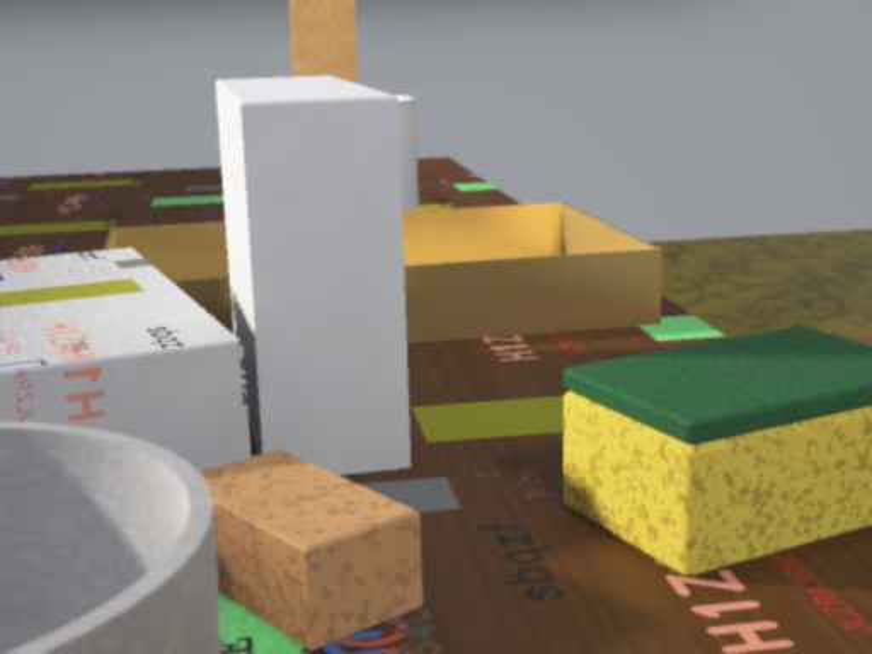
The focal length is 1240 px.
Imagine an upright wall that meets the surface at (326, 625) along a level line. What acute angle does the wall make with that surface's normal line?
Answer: around 90°
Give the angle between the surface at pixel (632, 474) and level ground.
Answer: around 90°
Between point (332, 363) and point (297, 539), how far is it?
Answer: around 101mm
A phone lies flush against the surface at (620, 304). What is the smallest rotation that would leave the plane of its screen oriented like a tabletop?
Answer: around 90°
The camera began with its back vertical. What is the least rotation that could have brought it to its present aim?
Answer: around 14°
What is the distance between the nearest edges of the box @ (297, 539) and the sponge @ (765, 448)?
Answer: around 60mm
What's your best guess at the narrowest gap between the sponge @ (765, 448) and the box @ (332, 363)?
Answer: around 54mm
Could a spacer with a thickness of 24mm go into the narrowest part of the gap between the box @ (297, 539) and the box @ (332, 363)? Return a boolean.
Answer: true
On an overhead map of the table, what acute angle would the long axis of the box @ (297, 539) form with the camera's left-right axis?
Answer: around 50°
